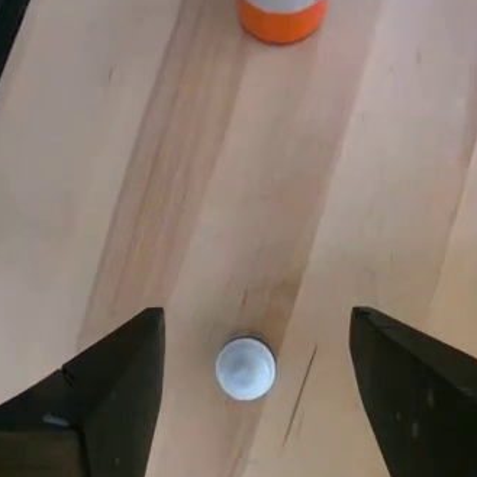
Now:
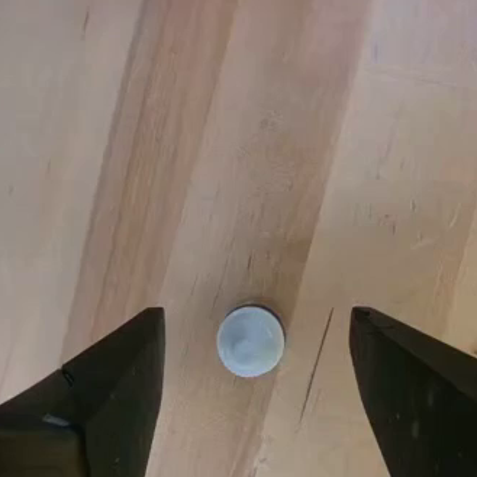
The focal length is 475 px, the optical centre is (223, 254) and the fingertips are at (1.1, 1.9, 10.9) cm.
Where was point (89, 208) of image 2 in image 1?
[101, 242]
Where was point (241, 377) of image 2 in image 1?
[234, 400]
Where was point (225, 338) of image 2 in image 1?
[222, 364]
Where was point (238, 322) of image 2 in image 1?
[234, 351]
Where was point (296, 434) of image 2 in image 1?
[280, 457]
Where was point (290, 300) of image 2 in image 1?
[280, 334]
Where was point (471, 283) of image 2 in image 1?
[439, 328]
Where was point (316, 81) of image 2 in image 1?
[312, 143]
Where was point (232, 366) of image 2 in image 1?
[228, 388]
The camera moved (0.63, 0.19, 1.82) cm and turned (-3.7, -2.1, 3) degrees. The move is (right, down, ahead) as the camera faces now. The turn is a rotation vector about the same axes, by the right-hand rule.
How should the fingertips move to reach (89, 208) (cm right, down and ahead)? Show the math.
In image 1: (101, 242)
Lens distortion: small
With the camera's turn undone = (101, 242) rotated by (3.7, 2.1, -3) degrees = (118, 217)
Parallax in x = 118 - 89 = 29 px
Pixels from centre = 118 - 223 = -105 px
Depth = (focal length * move right - pixels from centre * move ahead) / parallax = (475 * 0.63 - (-105) * 1.82) / 29 = (299.25 - (-191.1)) / 29 = 490.35 / 29 = 16.9 cm
Right of the camera = (x - centre x) * depth / focal length = (89 - 223) * 16.9 / 475 = -4.8 cm
Down from the camera = (y - centre y) * depth / focal length = (208 - 254) * 16.9 / 475 = -1.6 cm
From the fingertips = (right, down, depth) - fingertips = (-4.8, -1.6, 16.9) - (1.1, 1.9, 10.9) = (-5.9, -3.5, 6.0) cm
If I closed now, would that point be between the fingertips? no
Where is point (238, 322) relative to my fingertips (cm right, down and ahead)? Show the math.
In image 1: (234, 351)
Lens distortion: small, but the point shifts too little to triangulate reliably
Estimated depth: about 12.3 cm
Right of the camera = (x - centre x) * depth / focal length = (238 - 223) * 12.3 / 475 = 0.4 cm
Down from the camera = (y - centre y) * depth / focal length = (322 - 254) * 12.3 / 475 = 1.8 cm
From the fingertips = (right, down, depth) - fingertips = (0.4, 1.8, 12.3) - (1.1, 1.9, 10.9) = (-0.7, -0.1, 1.4) cm
If I closed now, would that point be between the fingertips? maybe
